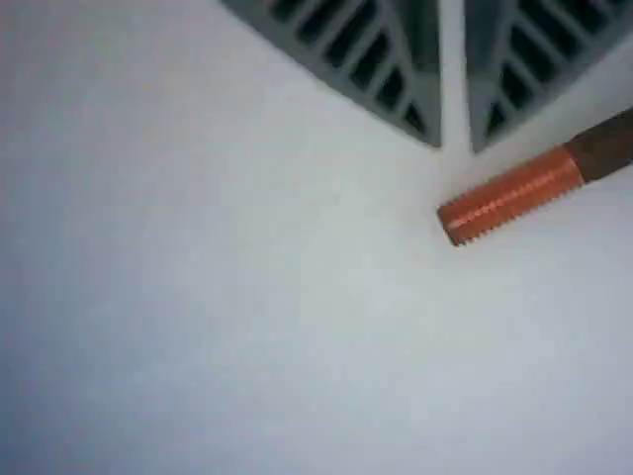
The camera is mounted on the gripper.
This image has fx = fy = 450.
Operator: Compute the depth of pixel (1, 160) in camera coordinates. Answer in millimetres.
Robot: 243 millimetres.
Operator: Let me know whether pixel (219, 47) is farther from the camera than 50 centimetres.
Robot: Nope.
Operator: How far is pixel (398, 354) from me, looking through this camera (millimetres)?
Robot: 171 millimetres.
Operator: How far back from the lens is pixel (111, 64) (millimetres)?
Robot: 254 millimetres.
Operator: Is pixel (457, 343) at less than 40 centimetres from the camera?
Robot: Yep.
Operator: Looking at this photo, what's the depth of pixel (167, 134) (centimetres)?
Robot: 25.0 centimetres.
